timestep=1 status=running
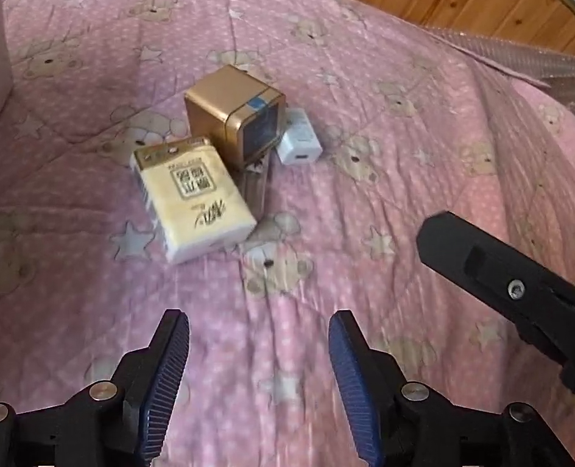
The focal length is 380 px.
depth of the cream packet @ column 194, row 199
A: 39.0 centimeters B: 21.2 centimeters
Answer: B
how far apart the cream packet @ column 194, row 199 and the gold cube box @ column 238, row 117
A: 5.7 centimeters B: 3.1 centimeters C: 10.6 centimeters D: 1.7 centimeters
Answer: A
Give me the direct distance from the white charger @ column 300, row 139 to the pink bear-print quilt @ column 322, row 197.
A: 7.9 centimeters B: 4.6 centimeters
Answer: B
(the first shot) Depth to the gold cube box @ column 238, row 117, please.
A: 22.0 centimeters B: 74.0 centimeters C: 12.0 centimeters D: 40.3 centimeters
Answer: A
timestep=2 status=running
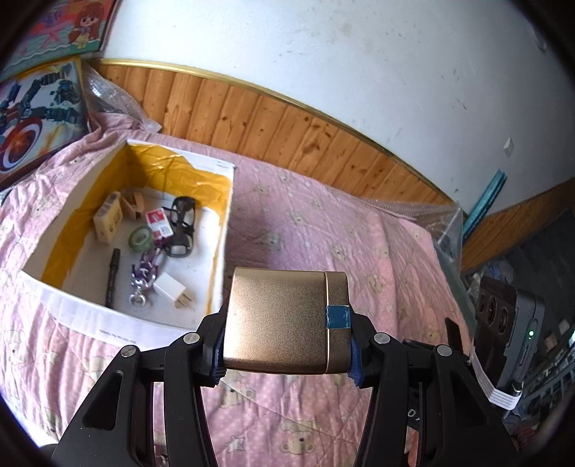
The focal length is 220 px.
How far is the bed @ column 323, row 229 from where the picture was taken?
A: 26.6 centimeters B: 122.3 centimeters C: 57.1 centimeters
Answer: C
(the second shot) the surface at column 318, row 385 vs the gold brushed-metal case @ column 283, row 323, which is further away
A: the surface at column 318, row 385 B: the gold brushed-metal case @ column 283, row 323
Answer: A
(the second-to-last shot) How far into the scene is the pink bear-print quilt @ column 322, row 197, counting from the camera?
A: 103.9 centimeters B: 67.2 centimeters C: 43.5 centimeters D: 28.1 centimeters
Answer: D
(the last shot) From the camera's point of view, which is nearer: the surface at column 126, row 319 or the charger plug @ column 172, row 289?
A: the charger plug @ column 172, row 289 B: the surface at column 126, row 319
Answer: B
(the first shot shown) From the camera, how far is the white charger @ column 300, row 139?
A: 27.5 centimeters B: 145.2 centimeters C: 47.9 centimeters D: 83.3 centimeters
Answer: A
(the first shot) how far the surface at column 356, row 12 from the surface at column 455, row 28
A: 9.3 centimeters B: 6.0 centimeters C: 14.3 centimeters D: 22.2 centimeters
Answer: D
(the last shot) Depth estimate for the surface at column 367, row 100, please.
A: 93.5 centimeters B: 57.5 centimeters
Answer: B
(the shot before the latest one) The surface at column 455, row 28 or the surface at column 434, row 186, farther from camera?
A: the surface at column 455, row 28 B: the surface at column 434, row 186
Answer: A
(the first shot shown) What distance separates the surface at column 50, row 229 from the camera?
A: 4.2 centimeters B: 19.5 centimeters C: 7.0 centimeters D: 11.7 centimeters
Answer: B
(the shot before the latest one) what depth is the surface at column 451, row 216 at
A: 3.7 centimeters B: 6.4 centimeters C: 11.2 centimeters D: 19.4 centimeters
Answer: C
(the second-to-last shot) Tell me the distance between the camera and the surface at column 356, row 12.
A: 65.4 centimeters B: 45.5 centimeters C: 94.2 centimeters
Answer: B
